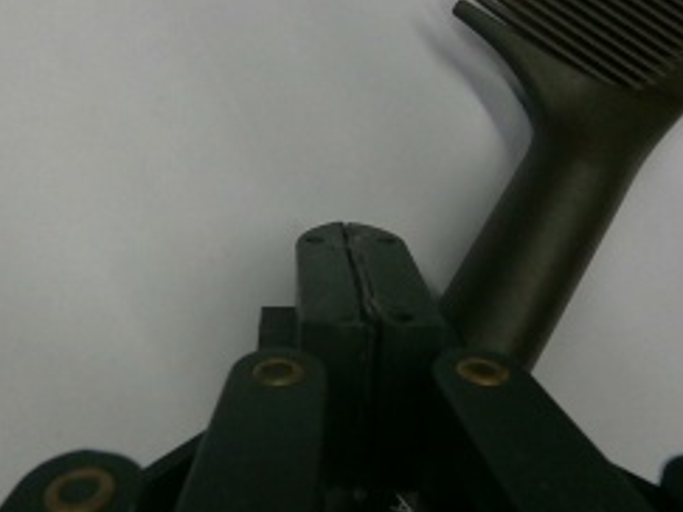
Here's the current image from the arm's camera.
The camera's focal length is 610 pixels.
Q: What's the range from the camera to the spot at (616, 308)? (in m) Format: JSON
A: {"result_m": 0.122}
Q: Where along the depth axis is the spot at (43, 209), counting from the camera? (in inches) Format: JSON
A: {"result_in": 4.2}
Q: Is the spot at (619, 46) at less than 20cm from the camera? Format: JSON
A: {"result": true}
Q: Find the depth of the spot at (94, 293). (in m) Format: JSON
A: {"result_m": 0.107}
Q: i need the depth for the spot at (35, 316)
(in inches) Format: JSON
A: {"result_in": 4.1}
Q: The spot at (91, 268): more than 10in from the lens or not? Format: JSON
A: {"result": false}
